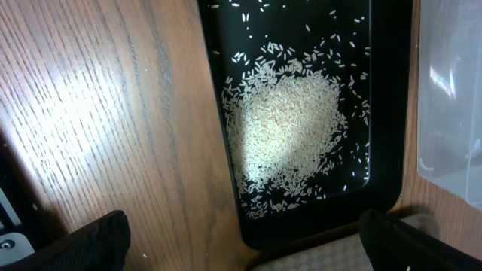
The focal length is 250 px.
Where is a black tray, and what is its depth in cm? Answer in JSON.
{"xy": [275, 229], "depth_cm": 28.4}
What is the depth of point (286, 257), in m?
0.309
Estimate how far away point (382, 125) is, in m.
0.275
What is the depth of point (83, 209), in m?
0.239
